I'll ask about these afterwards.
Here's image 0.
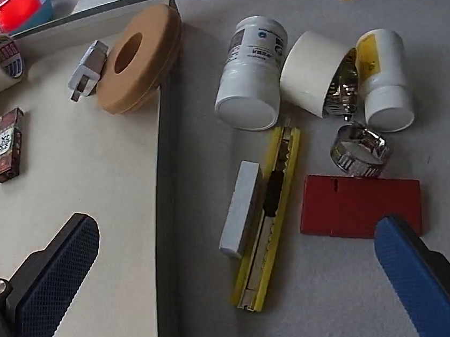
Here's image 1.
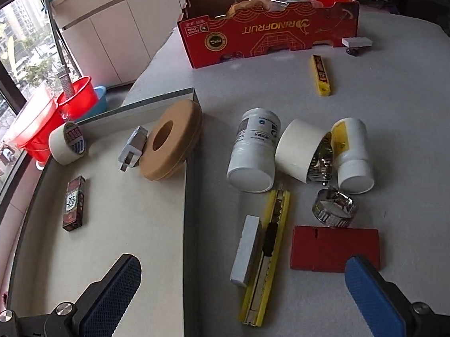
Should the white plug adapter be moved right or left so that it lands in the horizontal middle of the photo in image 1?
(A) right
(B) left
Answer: A
